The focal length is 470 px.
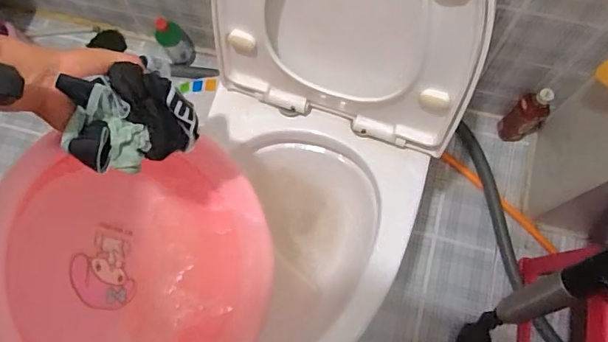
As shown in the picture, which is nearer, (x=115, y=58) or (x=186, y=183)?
(x=115, y=58)

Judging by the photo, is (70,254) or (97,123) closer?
(97,123)

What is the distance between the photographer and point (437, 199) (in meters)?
1.161

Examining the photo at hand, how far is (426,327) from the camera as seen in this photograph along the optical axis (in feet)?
3.524

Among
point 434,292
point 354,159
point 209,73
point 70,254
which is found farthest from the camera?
point 209,73

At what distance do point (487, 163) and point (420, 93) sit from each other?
1.920 feet

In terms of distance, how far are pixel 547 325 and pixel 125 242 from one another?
902 millimetres

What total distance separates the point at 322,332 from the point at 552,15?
681 millimetres

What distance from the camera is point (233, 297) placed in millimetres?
657

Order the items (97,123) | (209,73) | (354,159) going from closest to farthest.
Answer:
(97,123)
(354,159)
(209,73)

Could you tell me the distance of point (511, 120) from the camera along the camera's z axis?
1.084 m

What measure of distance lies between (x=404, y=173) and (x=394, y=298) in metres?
0.396

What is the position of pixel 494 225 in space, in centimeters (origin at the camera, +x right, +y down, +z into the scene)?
(45.4, 13.1, 111.8)

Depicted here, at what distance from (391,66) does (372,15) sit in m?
0.078

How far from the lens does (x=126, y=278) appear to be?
0.657 metres

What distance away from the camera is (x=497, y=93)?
3.560 feet

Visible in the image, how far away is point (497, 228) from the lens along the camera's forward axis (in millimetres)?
1116

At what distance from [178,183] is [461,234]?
73.3 centimetres

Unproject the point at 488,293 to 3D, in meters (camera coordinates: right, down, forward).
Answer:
(0.426, 0.283, 1.078)

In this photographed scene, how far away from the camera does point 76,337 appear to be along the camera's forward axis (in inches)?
23.29

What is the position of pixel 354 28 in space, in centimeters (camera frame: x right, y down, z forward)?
(6.7, -19.0, 62.4)

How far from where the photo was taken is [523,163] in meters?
1.166

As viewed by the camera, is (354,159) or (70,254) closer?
(70,254)
